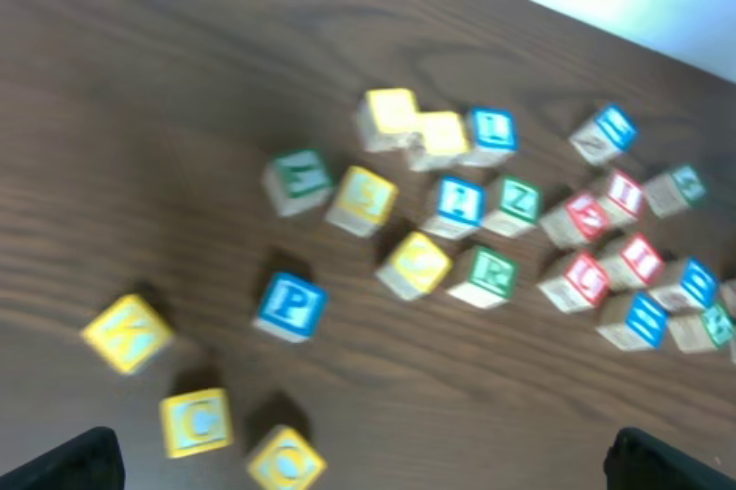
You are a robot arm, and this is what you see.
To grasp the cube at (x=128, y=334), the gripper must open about 3.2cm.
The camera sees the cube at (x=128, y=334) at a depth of 25.6cm.
